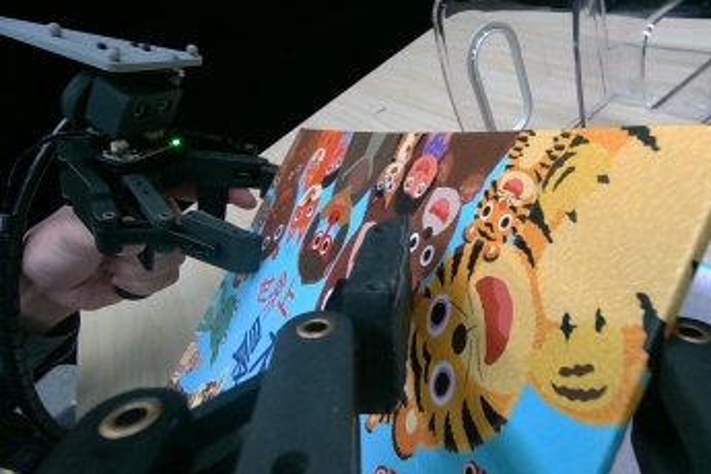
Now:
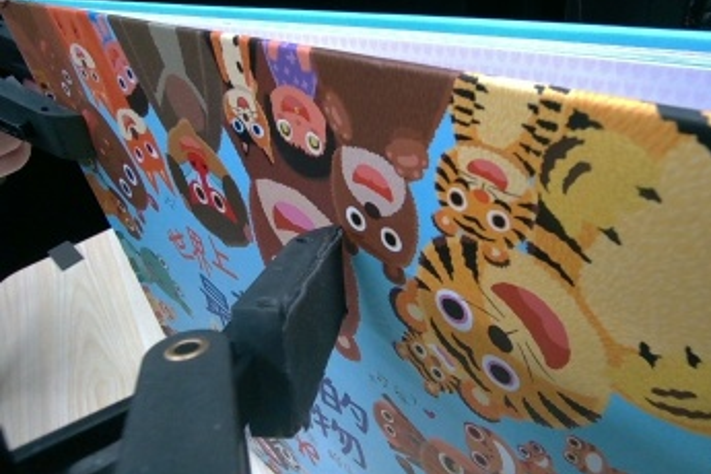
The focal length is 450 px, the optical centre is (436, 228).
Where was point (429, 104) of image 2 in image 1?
moved
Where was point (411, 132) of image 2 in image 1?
moved
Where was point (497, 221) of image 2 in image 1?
moved
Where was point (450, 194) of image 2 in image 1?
moved
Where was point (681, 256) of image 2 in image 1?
moved
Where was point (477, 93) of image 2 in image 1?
moved
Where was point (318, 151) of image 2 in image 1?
moved
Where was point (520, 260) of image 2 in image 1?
moved
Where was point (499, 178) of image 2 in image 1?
moved
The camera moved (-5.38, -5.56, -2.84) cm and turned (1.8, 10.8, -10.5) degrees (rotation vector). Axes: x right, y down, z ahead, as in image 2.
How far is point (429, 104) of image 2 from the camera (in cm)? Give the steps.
Match in image 1: it moved, so can't triangulate
Depth by eye: about 7.0 cm
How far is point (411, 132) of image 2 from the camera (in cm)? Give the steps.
Match in image 1: it moved, so can't triangulate
Depth by eye: about 7.5 cm
